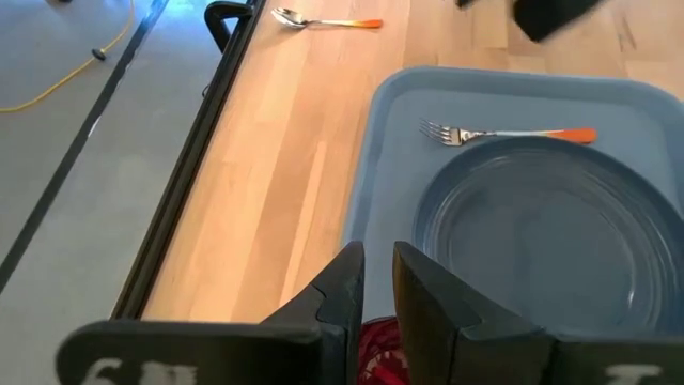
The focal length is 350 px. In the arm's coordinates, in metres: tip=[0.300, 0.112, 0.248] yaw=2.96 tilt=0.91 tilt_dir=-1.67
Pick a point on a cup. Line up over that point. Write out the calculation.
Cup: at (368, 358)
Going straight down, the gripper lands at: (383, 336)
Gap right in the image: about -0.011 m
Gap up in the image: about -0.013 m
Image right, in the arm's axes = (cos(yaw), sin(yaw)) = (cos(2.96), sin(2.96)) = (-0.984, 0.181)
Image up, in the arm's axes = (-sin(yaw), cos(yaw)) = (-0.181, -0.984)
Move = gap right * image right + gap up * image up = -0.011 * (-0.984, 0.181) + (-0.013) * (-0.181, -0.984) = (0.013, 0.011) m
Goal = tip + move = (0.300, 0.112) + (0.013, 0.011) = (0.313, 0.123) m
Length of the move = sqrt(0.013^2 + 0.011^2) = 0.017 m
Lined up to begin with (within 0.02 m)? 0.017 < 0.02, so yes
